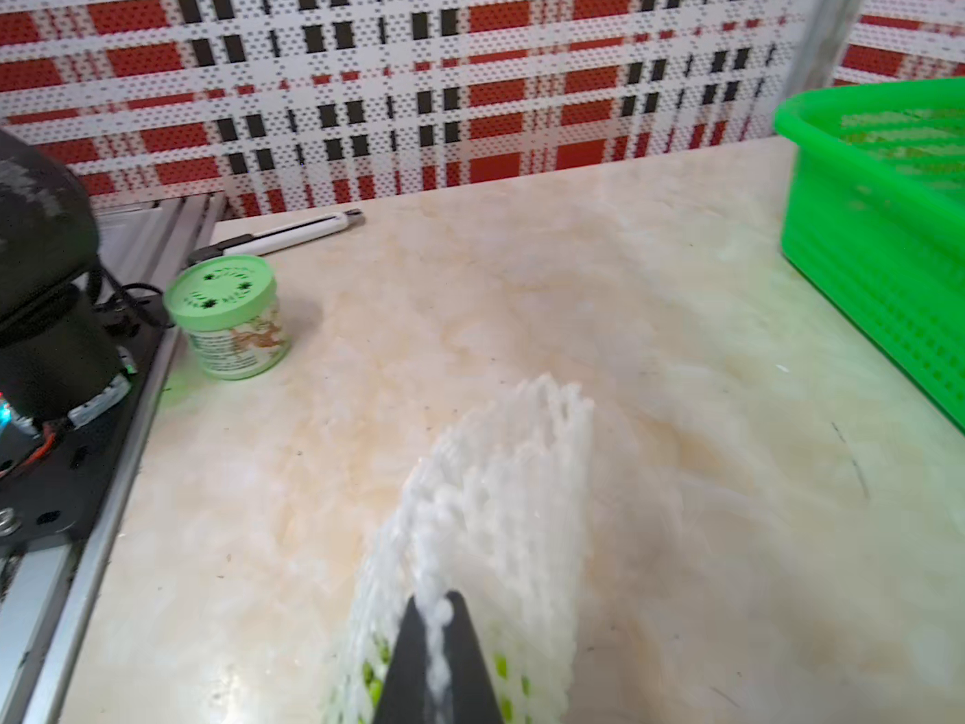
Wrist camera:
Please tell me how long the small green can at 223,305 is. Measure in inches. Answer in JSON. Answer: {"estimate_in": 3.2}
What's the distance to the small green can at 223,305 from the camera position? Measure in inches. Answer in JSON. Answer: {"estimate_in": 11.1}
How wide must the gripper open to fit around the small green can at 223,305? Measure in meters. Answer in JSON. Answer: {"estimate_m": 0.059}
